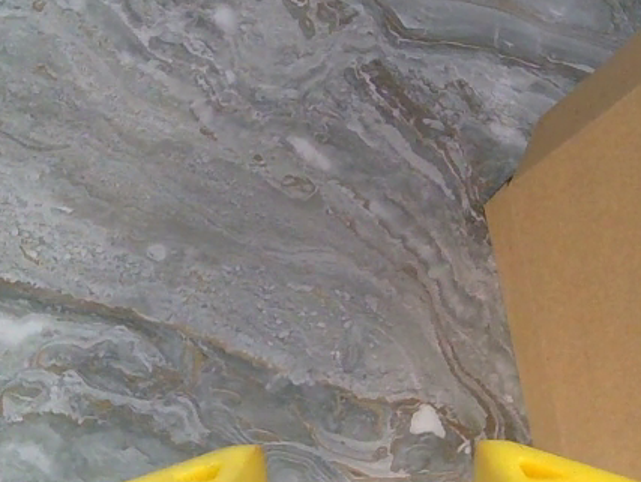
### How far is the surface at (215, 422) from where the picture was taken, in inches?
roughly 12.0 in

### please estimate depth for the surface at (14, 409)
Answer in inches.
roughly 11.2 in

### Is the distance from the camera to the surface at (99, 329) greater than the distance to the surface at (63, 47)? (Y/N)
N

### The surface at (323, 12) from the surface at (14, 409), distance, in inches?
roughly 12.4 in

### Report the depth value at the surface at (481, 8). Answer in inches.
roughly 18.5 in

